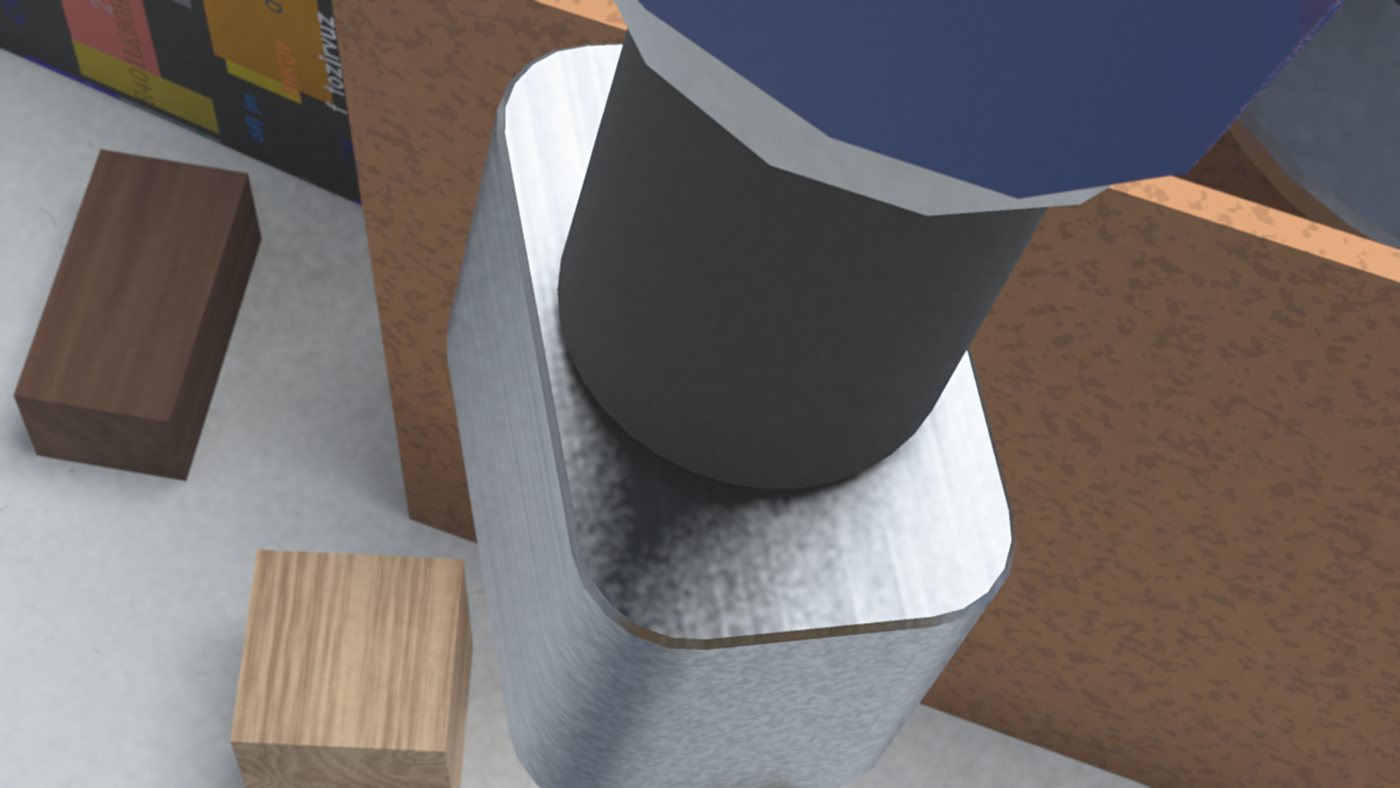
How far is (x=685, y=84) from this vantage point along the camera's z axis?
250 mm

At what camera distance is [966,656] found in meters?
0.609

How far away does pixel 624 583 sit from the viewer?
1.031ft

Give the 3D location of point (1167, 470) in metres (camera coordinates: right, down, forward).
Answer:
(0.088, 0.014, 0.512)

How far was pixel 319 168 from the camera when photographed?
69.8cm

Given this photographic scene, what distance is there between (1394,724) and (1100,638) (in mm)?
62

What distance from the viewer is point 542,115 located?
343mm

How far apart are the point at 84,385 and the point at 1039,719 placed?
23.5 centimetres

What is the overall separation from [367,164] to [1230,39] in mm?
364

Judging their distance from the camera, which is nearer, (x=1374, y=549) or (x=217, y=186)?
(x=1374, y=549)

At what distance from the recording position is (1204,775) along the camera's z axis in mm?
614

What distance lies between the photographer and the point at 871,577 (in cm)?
32.1

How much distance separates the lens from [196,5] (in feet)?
2.166

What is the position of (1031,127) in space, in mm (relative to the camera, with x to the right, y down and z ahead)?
(24, -20, 201)

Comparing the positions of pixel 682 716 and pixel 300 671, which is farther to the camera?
pixel 300 671

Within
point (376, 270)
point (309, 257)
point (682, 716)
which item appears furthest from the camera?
point (309, 257)

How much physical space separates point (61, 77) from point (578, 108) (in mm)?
411
